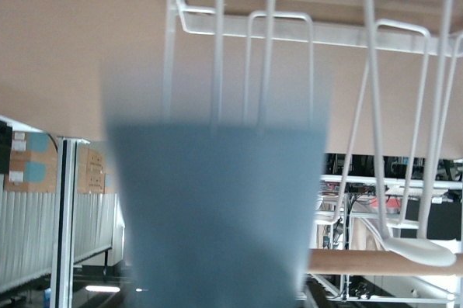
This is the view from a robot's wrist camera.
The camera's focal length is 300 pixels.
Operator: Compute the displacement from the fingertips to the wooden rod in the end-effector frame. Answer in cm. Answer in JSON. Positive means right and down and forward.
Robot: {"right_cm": 8.4, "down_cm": -2.3, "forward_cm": -0.2}
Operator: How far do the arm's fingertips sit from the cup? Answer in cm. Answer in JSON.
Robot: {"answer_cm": 7.1}
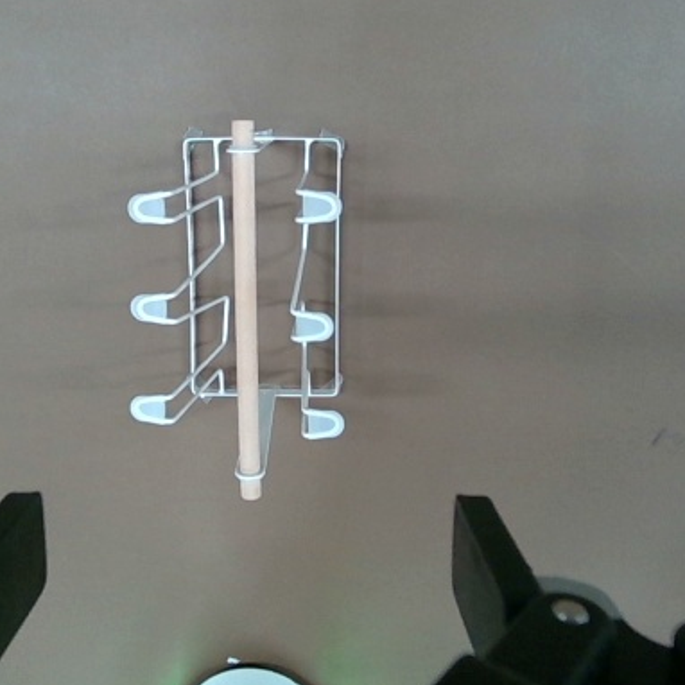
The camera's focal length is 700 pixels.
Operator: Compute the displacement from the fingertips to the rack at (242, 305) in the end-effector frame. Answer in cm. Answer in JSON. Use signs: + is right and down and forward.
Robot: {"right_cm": -2.1, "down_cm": -1.9, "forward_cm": 27.5}
